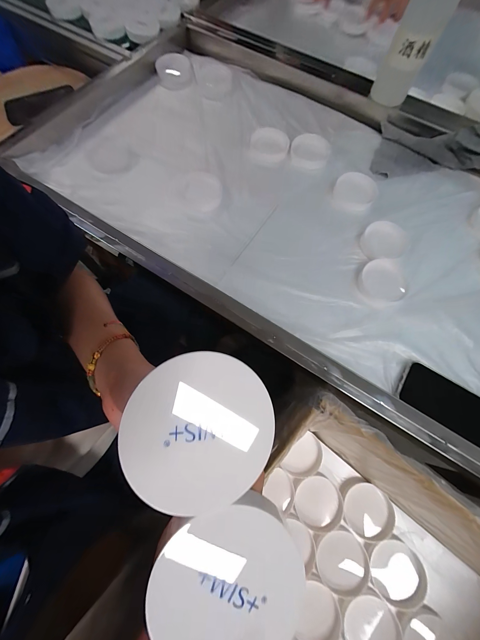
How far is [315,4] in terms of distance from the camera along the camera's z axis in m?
0.662

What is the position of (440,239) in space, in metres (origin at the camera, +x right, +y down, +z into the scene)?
(0.361, -0.145, 0.440)

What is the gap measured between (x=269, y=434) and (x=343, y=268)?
0.363 meters

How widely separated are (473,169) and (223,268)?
548mm

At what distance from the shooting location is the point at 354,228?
44.4 cm

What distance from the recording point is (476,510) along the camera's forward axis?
0.228 metres

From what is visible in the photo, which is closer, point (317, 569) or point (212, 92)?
point (317, 569)

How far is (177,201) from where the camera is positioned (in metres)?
0.448

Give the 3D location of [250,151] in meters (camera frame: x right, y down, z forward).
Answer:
(0.022, -0.346, 0.502)

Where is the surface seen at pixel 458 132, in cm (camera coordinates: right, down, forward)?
(42.2, -36.3, 47.4)

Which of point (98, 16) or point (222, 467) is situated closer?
point (222, 467)

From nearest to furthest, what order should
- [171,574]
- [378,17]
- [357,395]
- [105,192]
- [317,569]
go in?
[171,574] < [357,395] < [317,569] < [105,192] < [378,17]

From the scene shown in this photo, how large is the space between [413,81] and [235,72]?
1.288 ft

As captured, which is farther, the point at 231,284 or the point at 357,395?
the point at 231,284

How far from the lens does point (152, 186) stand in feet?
1.517

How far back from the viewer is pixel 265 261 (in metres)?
0.413

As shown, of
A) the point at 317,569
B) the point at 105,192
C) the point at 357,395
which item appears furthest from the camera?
the point at 105,192

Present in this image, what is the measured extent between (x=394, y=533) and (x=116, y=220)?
2.295 feet

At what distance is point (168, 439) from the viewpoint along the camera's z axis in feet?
0.388

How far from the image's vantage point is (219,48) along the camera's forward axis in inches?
23.82

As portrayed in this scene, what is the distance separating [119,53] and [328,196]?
22.55 inches

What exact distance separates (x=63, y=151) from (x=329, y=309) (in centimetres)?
59.9

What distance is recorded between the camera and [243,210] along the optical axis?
0.446 meters
